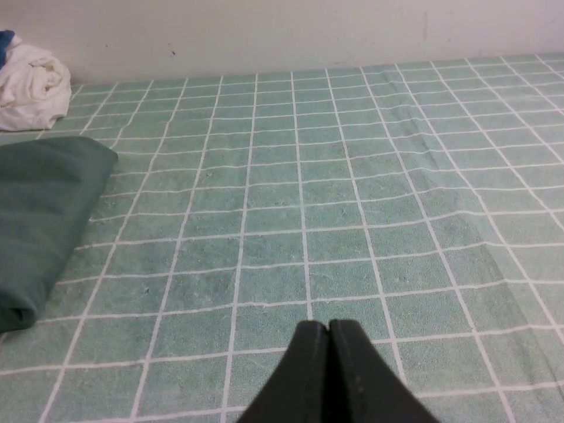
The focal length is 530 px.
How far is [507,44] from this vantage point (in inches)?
28.36

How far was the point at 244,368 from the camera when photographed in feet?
0.996

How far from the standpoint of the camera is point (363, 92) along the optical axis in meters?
0.658

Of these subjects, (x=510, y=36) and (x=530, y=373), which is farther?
(x=510, y=36)

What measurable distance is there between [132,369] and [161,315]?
4.4 centimetres

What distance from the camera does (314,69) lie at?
29.28 inches

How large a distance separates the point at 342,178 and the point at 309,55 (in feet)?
1.025

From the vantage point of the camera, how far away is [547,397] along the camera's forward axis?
267mm

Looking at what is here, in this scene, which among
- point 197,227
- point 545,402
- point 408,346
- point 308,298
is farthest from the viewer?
point 197,227

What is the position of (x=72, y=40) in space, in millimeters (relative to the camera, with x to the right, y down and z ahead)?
(-276, -227, 730)

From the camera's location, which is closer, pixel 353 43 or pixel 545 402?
pixel 545 402

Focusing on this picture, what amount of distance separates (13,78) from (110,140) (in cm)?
18.6

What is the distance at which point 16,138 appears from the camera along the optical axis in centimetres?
61.1

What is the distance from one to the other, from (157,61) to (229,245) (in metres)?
0.429

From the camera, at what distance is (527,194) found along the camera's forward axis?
432 millimetres

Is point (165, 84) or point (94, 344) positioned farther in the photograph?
point (165, 84)

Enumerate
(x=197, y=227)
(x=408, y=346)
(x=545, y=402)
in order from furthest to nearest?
(x=197, y=227) → (x=408, y=346) → (x=545, y=402)

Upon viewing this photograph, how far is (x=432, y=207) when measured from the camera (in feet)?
1.405

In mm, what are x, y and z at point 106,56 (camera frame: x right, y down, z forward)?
(-237, -209, 742)

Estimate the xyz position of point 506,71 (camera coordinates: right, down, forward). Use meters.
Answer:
(0.288, -0.180, 0.678)

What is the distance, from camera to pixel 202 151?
0.548 metres

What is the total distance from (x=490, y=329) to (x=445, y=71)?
0.469 meters

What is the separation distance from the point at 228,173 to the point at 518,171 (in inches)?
10.35
